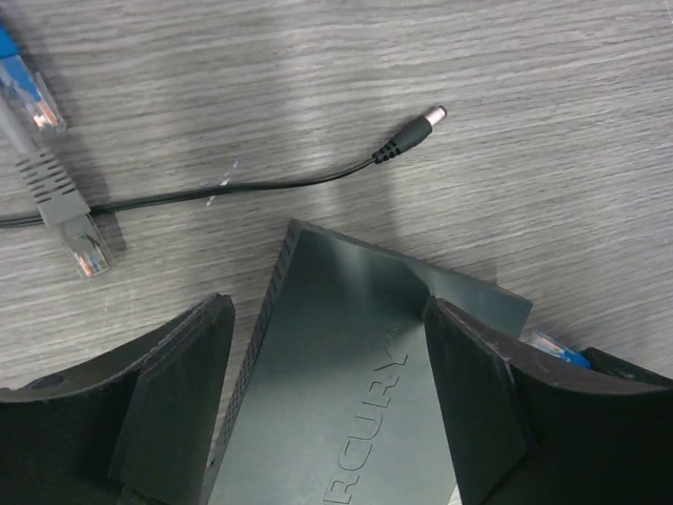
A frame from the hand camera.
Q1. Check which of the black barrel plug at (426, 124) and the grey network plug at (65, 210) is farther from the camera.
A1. The black barrel plug.

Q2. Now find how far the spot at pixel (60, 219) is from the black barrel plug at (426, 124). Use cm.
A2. 12.9 cm.

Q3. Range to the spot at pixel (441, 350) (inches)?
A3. 4.9 in.

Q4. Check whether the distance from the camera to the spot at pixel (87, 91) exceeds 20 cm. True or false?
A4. False.

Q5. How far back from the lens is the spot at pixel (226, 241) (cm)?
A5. 15.6 cm.

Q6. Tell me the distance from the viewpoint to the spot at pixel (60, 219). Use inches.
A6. 5.0 in.

